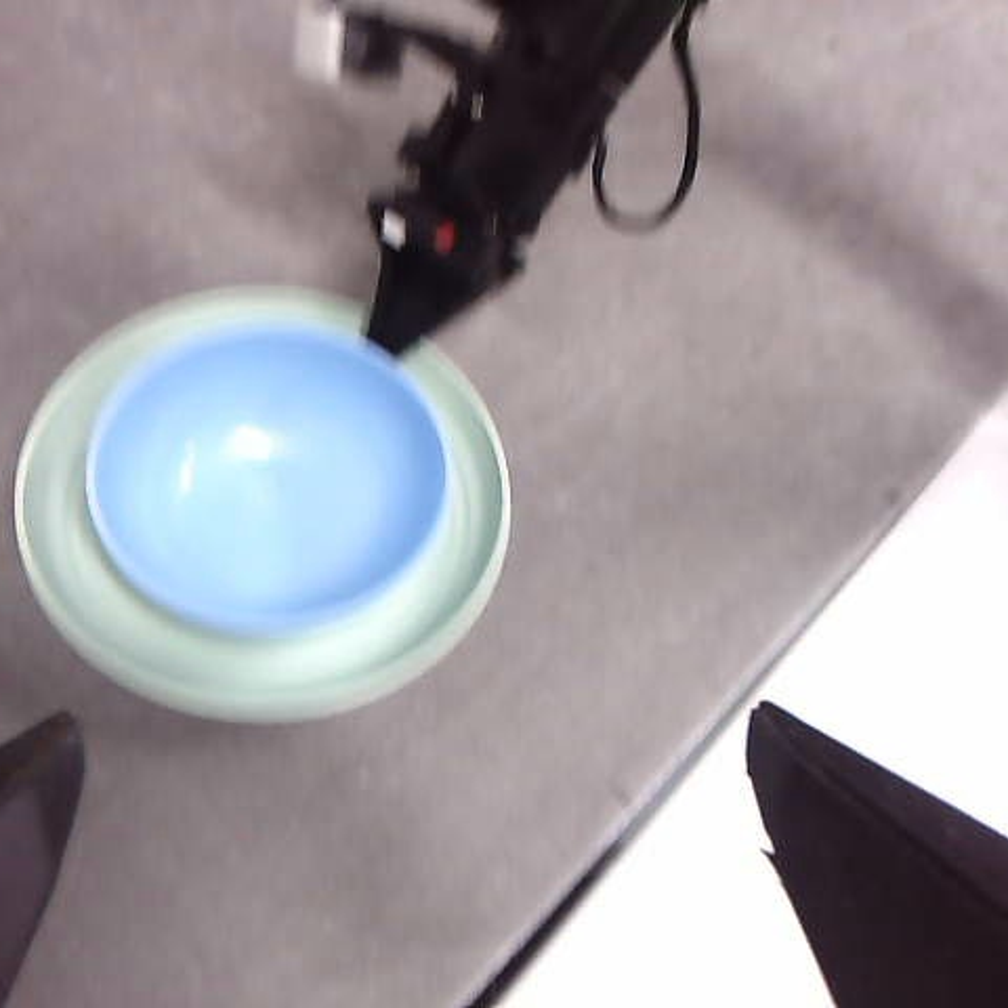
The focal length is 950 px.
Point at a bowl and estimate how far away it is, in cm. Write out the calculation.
Pixel: (267, 473)
Edge pixels: (108, 556), (424, 398)
Apparent span = √((424 − 108)² + (556 − 398)²) = 353 px
True span ≈ 14.6 cm
Distance = focal length × true span ÷ apparent span = 950 × 14.6 ÷ 353 = 39.3 cm
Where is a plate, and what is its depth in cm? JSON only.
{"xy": [112, 633], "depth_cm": 37.1}
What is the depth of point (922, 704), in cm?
41.6
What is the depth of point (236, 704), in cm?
37.1
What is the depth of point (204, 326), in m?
0.470
